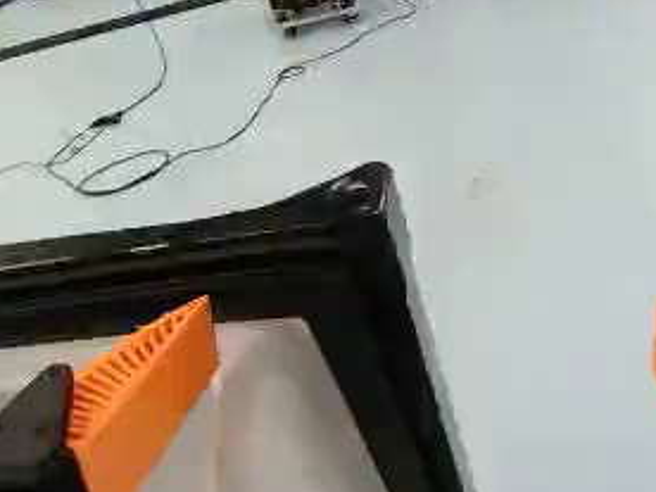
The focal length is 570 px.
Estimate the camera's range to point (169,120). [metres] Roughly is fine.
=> Approx. 2.49 m
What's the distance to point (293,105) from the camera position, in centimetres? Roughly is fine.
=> Approx. 229 cm
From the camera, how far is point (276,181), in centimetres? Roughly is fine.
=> Approx. 186 cm
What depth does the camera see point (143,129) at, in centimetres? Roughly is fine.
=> Approx. 248 cm
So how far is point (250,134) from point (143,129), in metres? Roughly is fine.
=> Approx. 0.55 m
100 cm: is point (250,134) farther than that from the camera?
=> Yes
